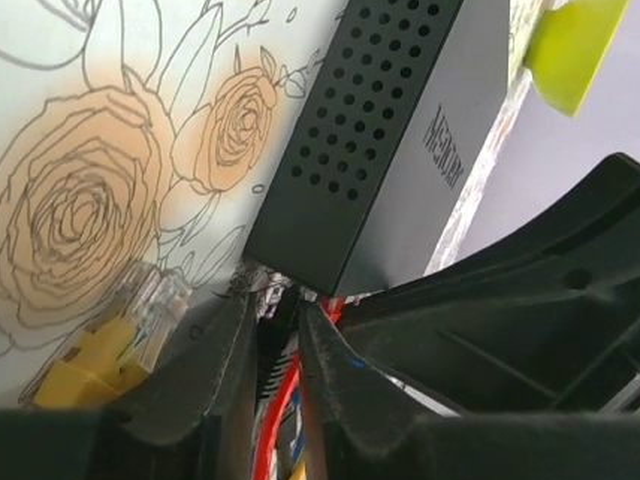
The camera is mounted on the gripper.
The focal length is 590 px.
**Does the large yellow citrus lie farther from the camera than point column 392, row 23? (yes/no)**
I'd need a view that shows the large yellow citrus, and this one doesn't.

